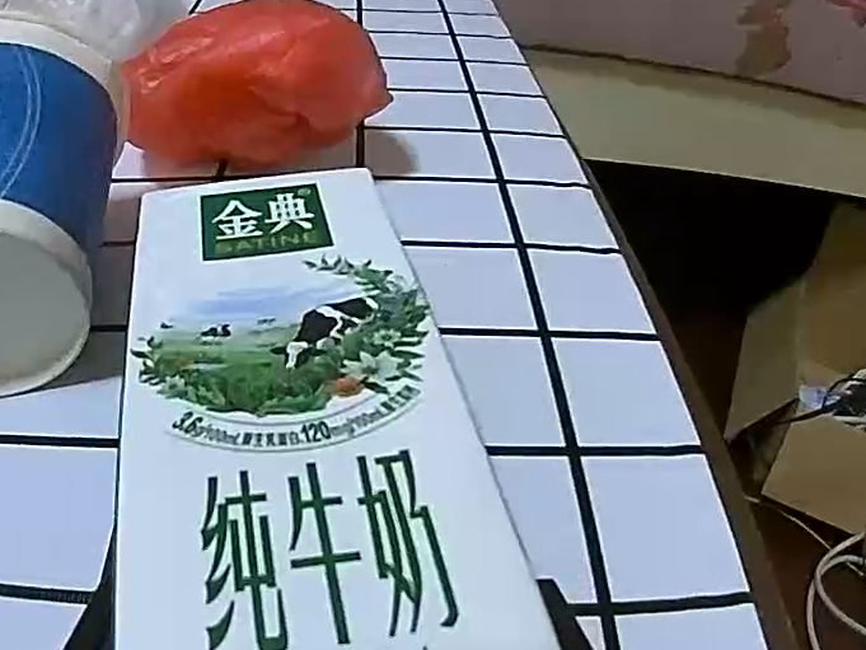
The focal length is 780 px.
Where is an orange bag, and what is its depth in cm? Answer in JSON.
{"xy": [268, 79], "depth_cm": 20.5}
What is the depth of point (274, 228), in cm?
15.4
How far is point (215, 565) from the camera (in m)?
0.095
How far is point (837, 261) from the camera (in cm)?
75.5
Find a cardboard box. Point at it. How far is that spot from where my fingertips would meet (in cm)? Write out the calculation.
Where the fingertips would meet: pixel (330, 606), depth ≈ 12.9 cm
Cardboard box: pixel (340, 648), depth ≈ 8.6 cm
Ahead = object depth − fingertip depth = 8.6 − 12.9 = -4.3 cm
Right of the fingertips ≈ 0.1 cm
Down from the fingertips ≈ -0.7 cm
Straight-line distance = √(ahead² + right² + down²) = √((-4.3)² + 0.1² + (-0.7)²) = 4.4 cm
